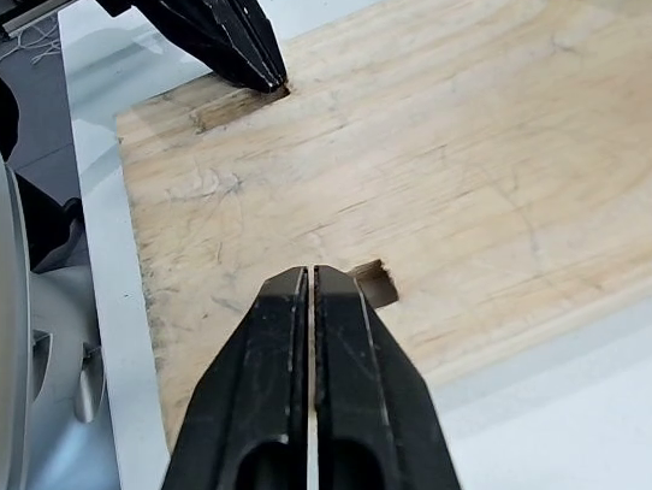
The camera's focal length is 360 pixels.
Query: Looking at this photo, what's the depth of pixel (247, 151)?
Result: Roughly 5.4 inches.
Query: Is pixel (567, 477) out past 2 inches from the camera?
Result: Yes.
Query: Pixel (138, 444) — depth?
Result: Roughly 4.7 inches.
Query: Estimate depth: pixel (191, 198).
Result: Roughly 5.1 inches.
Query: So how far is pixel (144, 179) from pixel (272, 147)?
Result: Roughly 2.0 inches.
Query: I want to know how far pixel (416, 243) is from the camera.
Result: Roughly 4.3 inches.
Query: How far is pixel (272, 147) from where the picture was taken?
Result: Roughly 5.4 inches.
Query: is the camera less than 10 inches away from pixel (144, 179)
Result: Yes.
